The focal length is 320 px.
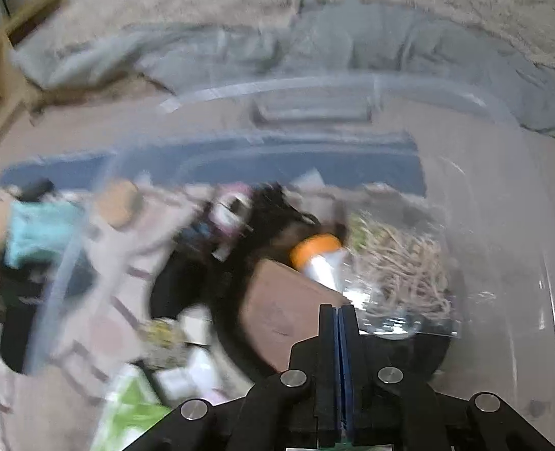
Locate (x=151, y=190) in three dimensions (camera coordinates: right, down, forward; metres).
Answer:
(-0.179, -0.049, 0.421)

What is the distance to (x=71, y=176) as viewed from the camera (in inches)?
19.71

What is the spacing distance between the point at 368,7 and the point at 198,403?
58.3 centimetres

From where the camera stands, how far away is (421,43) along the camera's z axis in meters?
0.422

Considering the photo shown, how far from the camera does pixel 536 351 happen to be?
237mm

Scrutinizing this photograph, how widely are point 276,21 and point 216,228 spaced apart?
43.9cm

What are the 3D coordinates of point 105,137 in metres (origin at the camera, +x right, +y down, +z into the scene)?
(-0.355, -0.176, 0.557)

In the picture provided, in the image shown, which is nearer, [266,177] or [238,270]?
[238,270]

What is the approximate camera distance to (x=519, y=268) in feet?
0.961

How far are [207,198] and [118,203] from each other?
0.456 feet

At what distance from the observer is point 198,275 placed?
0.227 meters

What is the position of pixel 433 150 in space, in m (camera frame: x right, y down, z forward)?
(0.222, -0.111, 0.406)

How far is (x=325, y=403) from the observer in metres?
0.064

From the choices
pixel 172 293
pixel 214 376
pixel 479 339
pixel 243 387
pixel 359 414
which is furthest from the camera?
pixel 479 339

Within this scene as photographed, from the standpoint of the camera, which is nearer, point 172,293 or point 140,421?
point 140,421

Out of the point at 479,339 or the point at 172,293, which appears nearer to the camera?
the point at 172,293

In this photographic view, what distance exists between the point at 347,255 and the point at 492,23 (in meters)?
0.536

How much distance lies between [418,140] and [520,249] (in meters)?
0.216

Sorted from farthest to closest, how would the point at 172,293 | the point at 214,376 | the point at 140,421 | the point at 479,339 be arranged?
the point at 479,339 → the point at 172,293 → the point at 214,376 → the point at 140,421

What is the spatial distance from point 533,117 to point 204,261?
0.567 m

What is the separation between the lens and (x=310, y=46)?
47.3 centimetres

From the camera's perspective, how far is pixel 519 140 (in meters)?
0.396

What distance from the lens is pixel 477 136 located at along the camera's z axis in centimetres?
41.2
